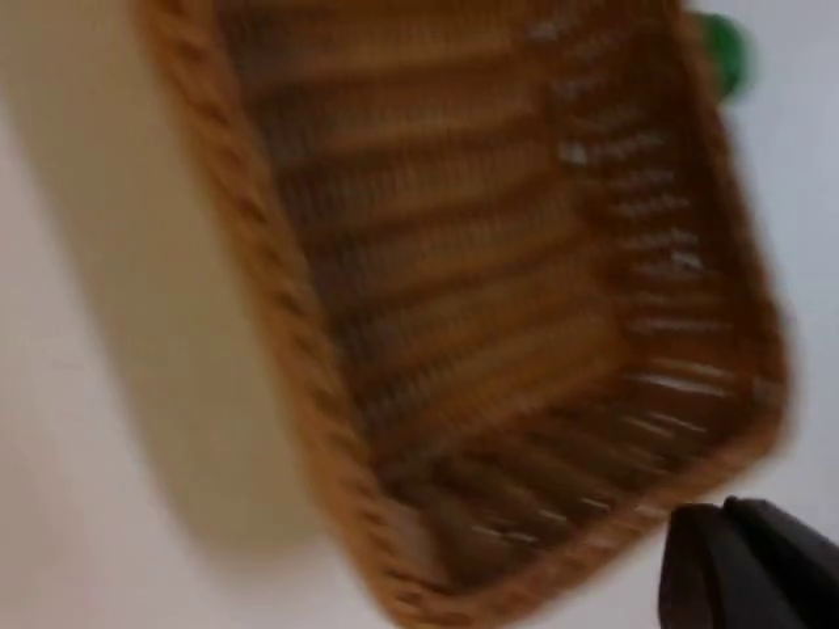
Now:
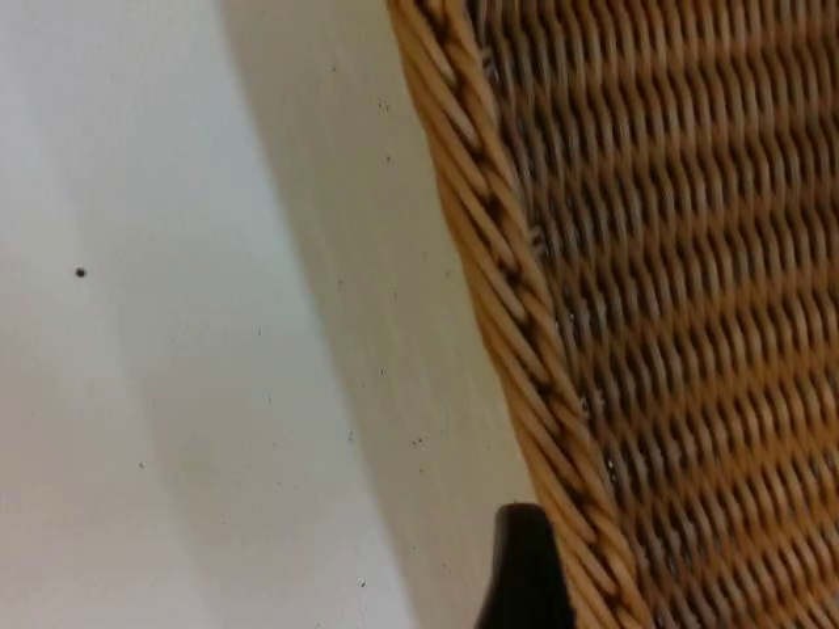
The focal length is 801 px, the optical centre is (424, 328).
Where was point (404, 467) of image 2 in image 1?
[144, 258]
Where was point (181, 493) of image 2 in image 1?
out of view
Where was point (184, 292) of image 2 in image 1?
out of view
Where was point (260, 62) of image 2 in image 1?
out of view
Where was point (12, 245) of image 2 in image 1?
out of view
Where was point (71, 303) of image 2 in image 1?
out of view
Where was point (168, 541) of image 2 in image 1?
out of view
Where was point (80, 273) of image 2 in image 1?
out of view
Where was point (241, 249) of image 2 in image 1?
out of view
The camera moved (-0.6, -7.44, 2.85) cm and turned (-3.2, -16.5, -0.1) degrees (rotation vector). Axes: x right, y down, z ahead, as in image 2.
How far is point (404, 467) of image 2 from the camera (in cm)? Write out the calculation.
Match in image 1: (144, 258)
Lens distortion: small
With the camera's turn undone = (144, 258) rotated by (3.2, 16.5, 0.1) degrees = (385, 217)
Disparity in y = 217 - 467 = -250 px
Pixels from centre = 217 - 328 = -111 px
Depth = (focal length * move down - pixels from centre * move ahead) / disparity = (801 * (-7.44) - (-111) * 2.85) / (-250) = (-5959.44 - (-316.35)) / (-250) = -5643.09 / (-250) = 22.6 cm
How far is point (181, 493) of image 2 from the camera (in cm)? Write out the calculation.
Match in image 1: out of view, so can't triangulate
Estimated depth ~ 21.2 cm
